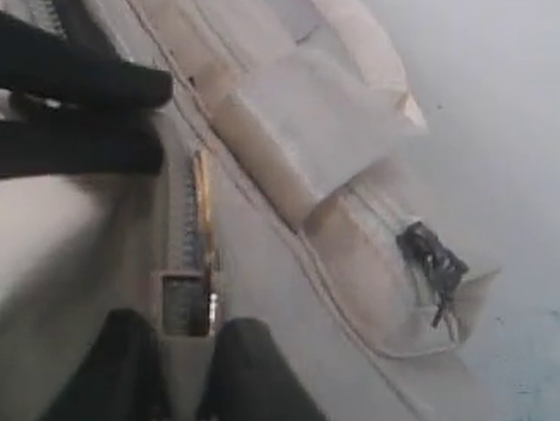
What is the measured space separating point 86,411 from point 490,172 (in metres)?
0.331

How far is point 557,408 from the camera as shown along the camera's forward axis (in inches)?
14.71

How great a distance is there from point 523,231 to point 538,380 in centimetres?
6.4

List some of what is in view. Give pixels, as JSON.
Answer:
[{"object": "main zipper", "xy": [196, 196]}]

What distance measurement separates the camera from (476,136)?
40.0 cm

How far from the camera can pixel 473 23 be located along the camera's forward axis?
413mm

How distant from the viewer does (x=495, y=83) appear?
40.6 cm

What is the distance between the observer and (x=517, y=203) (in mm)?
394

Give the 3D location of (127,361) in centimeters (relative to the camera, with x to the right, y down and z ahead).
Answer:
(-1.8, 1.8, 10.1)

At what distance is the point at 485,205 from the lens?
1.288 ft

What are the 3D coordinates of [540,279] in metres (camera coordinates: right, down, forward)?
(0.112, 0.029, 0.387)

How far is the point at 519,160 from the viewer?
399 mm

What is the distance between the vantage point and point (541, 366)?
1.239 feet
